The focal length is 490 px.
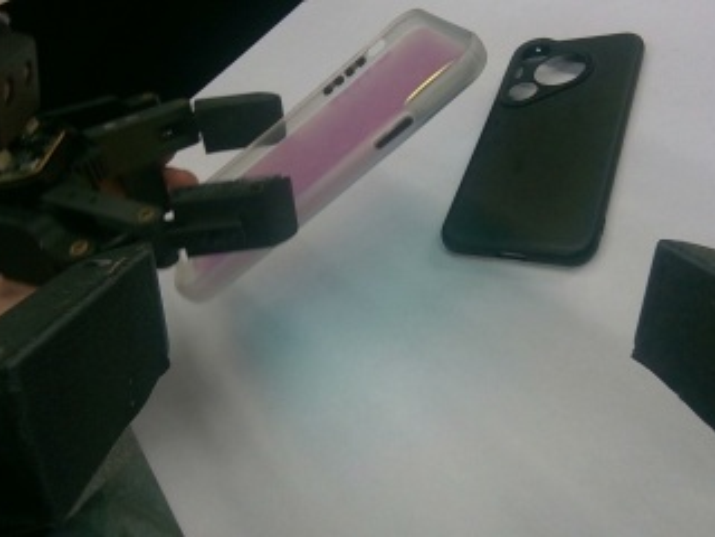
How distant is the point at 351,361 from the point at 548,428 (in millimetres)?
98

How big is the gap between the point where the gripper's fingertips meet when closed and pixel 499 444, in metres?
0.114

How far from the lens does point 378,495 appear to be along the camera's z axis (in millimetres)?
203

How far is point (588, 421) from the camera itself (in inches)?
7.28

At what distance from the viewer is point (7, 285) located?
190 millimetres

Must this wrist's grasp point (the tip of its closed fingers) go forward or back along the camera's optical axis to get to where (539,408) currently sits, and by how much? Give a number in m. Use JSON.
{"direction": "forward", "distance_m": 0.083}

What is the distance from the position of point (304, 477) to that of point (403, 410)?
5.4cm

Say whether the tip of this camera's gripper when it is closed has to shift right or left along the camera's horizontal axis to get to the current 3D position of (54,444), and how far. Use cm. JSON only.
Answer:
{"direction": "left", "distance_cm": 4.8}

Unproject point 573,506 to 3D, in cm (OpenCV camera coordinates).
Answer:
(7.7, 8.5, 17.1)

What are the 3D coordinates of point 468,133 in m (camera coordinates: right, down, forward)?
(0.070, -0.086, 0.306)

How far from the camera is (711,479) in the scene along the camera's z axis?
0.159 meters

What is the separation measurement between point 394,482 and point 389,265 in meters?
0.114

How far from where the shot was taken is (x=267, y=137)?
231 mm

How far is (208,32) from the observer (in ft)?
2.195

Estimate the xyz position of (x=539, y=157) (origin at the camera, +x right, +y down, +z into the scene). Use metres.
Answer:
(0.097, -0.059, 0.257)

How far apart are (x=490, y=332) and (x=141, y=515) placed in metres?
0.196

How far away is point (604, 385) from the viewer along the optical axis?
0.189m

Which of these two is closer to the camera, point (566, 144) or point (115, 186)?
point (115, 186)

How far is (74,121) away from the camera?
0.213m

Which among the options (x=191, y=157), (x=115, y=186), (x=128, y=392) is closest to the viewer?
(x=128, y=392)

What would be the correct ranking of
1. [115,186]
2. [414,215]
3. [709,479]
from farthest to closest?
[414,215]
[115,186]
[709,479]

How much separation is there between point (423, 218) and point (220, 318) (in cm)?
14.0

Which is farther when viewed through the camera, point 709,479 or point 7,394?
point 709,479

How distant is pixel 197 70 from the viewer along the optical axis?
2.241 feet

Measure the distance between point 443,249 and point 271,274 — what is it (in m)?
0.112

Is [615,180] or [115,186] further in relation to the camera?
[615,180]

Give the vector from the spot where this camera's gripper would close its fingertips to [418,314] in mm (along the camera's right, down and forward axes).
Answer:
(20, 17, 133)
